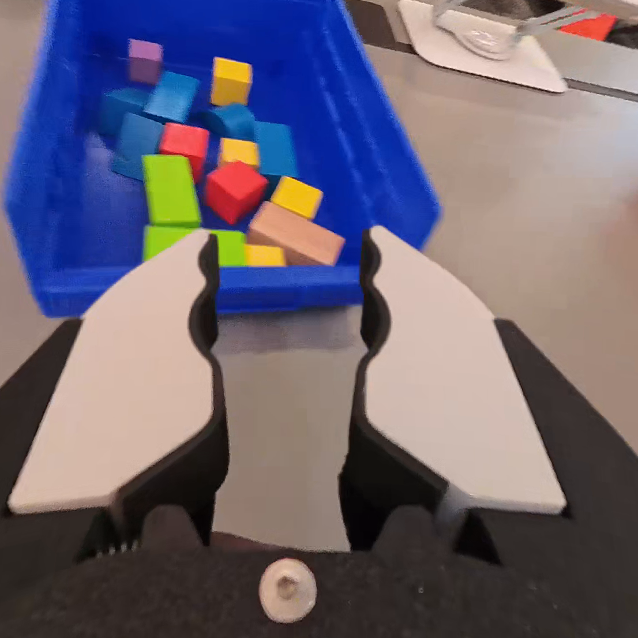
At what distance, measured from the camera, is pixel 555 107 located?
0.585 m

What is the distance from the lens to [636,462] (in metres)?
0.071

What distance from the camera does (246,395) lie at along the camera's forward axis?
0.278m

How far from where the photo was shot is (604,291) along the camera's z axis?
42.6cm

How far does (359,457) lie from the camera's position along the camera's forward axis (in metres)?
0.078

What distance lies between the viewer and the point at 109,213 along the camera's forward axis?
1.005ft

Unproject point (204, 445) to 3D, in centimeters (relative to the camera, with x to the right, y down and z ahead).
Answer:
(-1.7, 1.8, 7.1)

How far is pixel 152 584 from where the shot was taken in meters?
0.052

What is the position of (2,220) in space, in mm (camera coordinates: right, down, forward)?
(-205, -66, 283)

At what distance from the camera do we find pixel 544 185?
0.486 meters

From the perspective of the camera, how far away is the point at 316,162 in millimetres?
380

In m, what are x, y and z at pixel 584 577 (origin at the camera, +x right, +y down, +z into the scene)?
(0.030, 0.029, 0.059)
